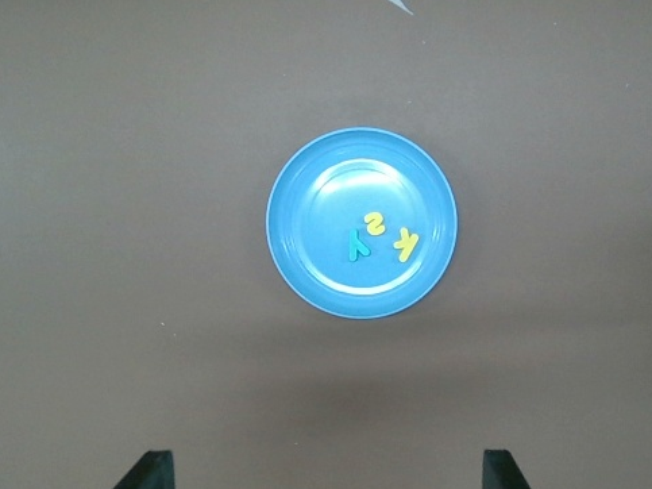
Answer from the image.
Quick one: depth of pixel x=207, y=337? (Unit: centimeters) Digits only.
59.3
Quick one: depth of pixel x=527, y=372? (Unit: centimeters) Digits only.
55.8
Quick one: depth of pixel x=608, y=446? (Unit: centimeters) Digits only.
55.3
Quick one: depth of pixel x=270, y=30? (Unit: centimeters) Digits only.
56.3
